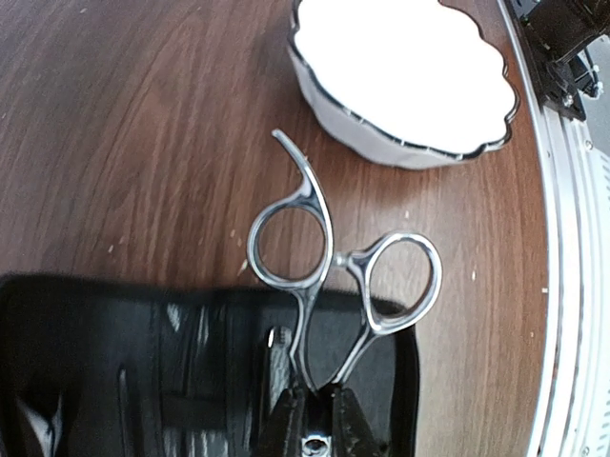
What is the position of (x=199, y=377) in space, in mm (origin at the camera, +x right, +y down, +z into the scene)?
(-53, 65, 133)

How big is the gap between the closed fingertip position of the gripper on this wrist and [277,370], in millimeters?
49

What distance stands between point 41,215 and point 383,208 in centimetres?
19.9

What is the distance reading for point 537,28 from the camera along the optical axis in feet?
0.729

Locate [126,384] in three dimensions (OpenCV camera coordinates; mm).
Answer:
(-85, 67, 119)

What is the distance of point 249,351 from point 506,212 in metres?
0.182

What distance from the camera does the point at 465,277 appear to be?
0.174 metres

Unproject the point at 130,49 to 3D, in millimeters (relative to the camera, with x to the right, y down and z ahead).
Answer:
(-125, -130, 169)

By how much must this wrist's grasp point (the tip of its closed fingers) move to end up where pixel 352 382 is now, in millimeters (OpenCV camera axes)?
(18, 17, 51)

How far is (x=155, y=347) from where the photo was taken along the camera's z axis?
0.130 m

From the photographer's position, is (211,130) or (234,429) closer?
(234,429)

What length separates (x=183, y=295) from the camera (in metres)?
0.138

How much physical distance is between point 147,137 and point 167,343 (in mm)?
112

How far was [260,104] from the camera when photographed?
175 mm

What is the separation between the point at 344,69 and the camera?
0.145m

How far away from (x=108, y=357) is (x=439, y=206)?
0.194 metres

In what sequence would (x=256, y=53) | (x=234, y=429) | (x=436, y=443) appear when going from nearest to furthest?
(x=234, y=429) < (x=436, y=443) < (x=256, y=53)

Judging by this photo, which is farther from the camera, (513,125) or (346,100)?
(513,125)

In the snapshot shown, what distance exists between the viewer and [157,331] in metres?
0.131

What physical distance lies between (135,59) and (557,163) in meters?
0.331

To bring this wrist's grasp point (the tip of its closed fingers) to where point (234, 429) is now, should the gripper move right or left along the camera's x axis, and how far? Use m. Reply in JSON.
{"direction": "left", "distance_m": 0.038}

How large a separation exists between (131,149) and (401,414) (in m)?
0.205

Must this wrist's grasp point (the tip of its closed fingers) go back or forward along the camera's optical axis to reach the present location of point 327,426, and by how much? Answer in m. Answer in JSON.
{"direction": "back", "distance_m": 0.023}

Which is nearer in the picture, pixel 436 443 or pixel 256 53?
pixel 436 443

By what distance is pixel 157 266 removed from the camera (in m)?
0.148

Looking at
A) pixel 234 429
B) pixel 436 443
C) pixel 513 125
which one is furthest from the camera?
pixel 513 125

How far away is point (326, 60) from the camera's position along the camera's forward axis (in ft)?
0.464
